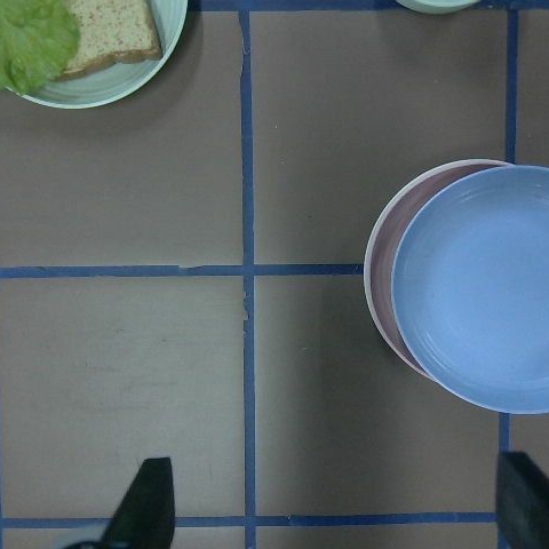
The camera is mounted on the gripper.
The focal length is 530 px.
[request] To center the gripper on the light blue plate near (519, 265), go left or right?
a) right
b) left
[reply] a
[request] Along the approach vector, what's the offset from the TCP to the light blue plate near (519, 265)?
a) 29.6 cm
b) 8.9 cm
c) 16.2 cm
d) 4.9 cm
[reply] a
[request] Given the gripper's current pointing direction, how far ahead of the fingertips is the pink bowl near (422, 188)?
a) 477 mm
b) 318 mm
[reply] b
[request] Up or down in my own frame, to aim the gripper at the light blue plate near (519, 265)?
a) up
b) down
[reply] a
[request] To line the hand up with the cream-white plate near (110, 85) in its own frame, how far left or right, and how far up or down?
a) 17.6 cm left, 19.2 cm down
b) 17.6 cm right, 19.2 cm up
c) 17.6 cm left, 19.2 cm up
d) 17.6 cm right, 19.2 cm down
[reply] c
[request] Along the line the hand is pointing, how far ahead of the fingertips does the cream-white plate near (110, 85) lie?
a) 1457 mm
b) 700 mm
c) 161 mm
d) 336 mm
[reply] d
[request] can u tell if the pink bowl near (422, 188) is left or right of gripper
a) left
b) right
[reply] b
